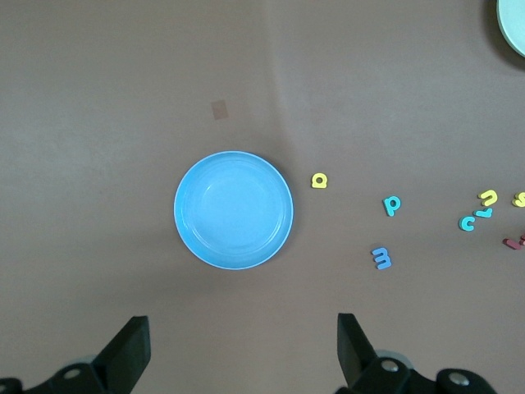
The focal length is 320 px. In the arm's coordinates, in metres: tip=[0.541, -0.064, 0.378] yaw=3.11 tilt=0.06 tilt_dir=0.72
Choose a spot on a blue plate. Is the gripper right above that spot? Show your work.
Blue plate: at (235, 210)
Spot straight below the gripper: (268, 208)
Offset right in the picture ≈ -0.058 m
Offset up in the picture ≈ -0.003 m
Picture right, in the arm's axes = (cos(yaw), sin(yaw)) = (cos(3.11), sin(3.11)) = (-1.000, 0.032)
Picture up, in the arm's axes = (-sin(yaw), cos(yaw)) = (-0.032, -1.000)
Move = offset right × picture right + offset up × picture up = -0.058 × (-1.000, 0.032) + (-0.003) × (-0.032, -1.000) = (0.058, 0.001) m
New position = tip + move = (0.541, -0.064) + (0.058, 0.001) = (0.599, -0.063) m
Length of the move = √(0.058² + 0.001²) = 0.058 m
Lined up (within 0.02 m)? 0.058 ≥ 0.02, so no
